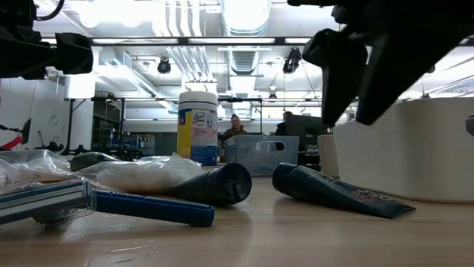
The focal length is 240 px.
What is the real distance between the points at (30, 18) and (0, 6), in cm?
3.7
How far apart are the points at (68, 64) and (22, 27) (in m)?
0.073
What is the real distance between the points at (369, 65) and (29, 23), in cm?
43.9
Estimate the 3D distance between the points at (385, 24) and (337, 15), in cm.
7.9
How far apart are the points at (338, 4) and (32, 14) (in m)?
0.403
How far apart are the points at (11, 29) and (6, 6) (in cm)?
2.9
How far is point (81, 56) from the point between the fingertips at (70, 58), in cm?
2.7
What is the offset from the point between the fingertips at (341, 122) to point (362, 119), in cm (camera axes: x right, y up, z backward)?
0.1, 0.0, 2.9
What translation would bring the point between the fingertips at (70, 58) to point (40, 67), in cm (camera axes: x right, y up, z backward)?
-2.2, -1.6, 2.1
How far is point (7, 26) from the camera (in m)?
0.322
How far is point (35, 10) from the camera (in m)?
0.348
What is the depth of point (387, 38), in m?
0.148
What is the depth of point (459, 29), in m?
0.141
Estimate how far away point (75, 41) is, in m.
0.376
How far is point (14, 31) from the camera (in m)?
0.337
